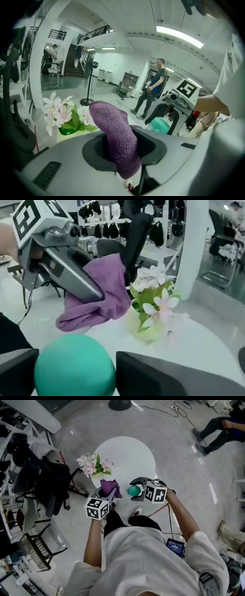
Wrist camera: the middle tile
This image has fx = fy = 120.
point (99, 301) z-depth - 14.6 cm
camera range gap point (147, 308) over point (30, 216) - 18.9 cm
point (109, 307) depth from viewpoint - 15.1 cm
